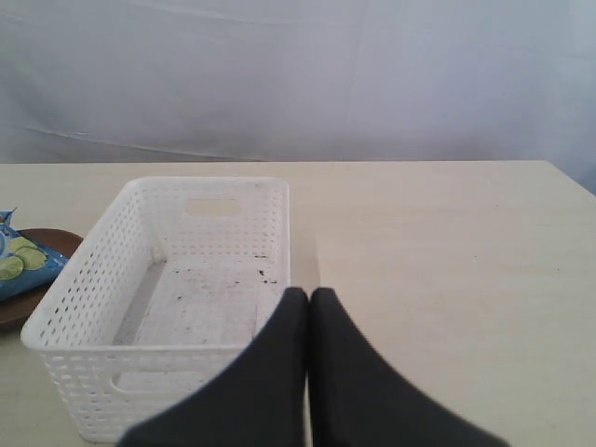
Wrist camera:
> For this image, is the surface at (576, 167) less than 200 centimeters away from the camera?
yes
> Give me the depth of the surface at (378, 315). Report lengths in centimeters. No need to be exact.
41 centimeters, roughly.
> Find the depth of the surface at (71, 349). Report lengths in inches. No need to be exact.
The depth is 10 inches.
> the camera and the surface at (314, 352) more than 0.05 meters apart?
yes
